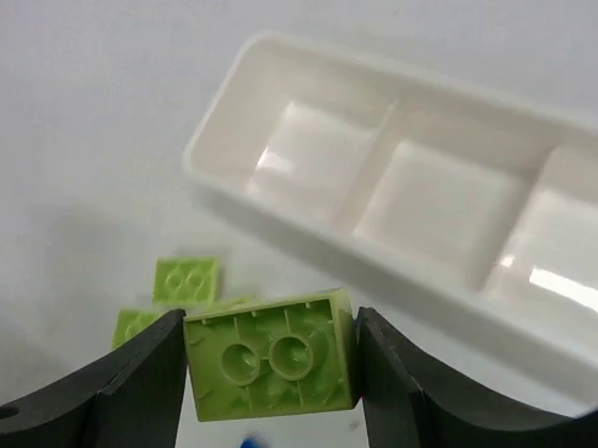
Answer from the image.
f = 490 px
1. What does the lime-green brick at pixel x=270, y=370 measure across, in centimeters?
3.0
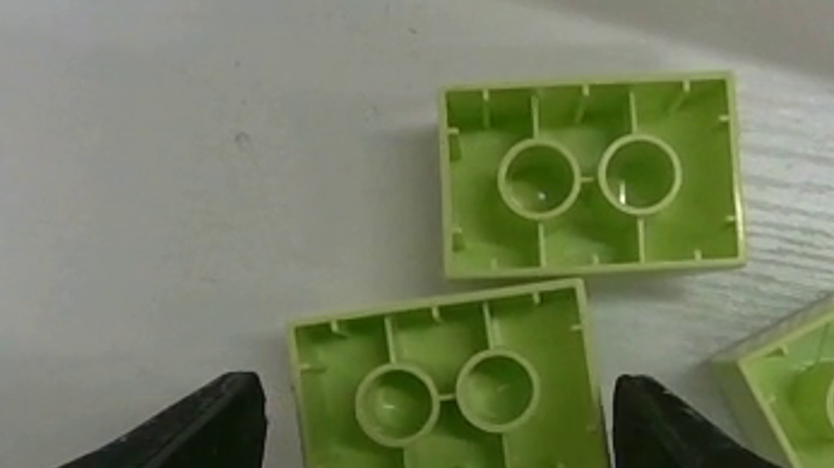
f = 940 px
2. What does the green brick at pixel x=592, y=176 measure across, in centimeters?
3.0
